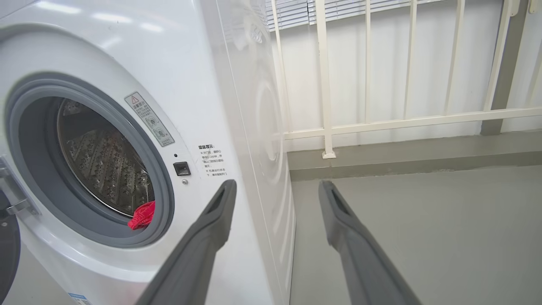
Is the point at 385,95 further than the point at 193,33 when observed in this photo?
Yes

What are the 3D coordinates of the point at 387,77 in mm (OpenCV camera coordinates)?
(627, -479, 1078)

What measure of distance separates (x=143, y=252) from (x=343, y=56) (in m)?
1.200

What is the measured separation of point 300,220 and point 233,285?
0.511m

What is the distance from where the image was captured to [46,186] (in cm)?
41.5

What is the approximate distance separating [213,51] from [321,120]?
3.454ft

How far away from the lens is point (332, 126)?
1.231 m

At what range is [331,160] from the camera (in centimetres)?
117.4

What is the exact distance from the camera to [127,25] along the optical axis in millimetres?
226

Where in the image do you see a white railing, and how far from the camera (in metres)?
(381, 123), 1.111 metres

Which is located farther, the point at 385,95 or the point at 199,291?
the point at 385,95

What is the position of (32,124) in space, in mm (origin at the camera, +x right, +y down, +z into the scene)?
(-435, -80, 366)

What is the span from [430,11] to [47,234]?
1.607 meters

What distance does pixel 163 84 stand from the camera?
0.815 feet

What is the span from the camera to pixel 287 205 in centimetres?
66.3

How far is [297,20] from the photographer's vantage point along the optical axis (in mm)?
1022

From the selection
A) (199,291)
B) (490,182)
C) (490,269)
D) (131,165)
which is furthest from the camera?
(490,182)

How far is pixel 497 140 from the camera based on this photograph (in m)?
1.056
